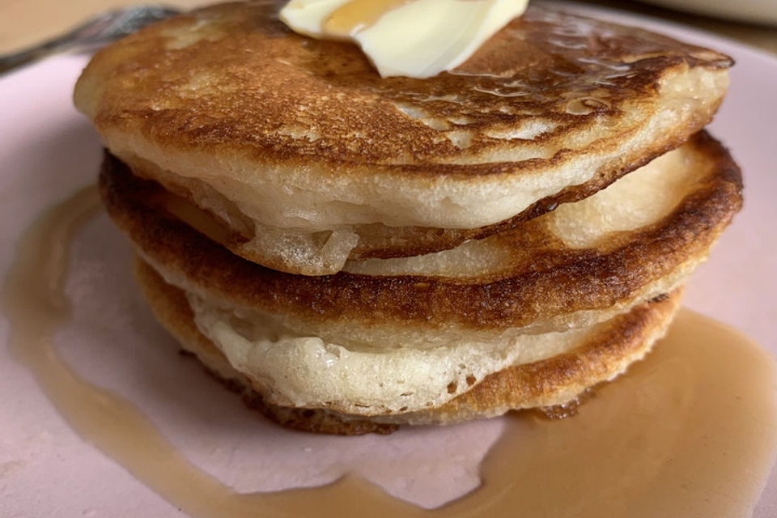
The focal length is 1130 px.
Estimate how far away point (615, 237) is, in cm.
18.7
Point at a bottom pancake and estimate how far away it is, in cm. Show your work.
Position in the image: (467, 405)
Edge pixels: (184, 348), (641, 356)
Apparent size = √((641 - 184)² + (356 - 348)²) = 457 px
Real size ≈ 7.8 cm
Distance = focal length · real size / apparent size = 1130 · 7.8 / 457 = 19.3 cm
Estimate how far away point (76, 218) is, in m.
0.244
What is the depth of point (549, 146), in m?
0.171
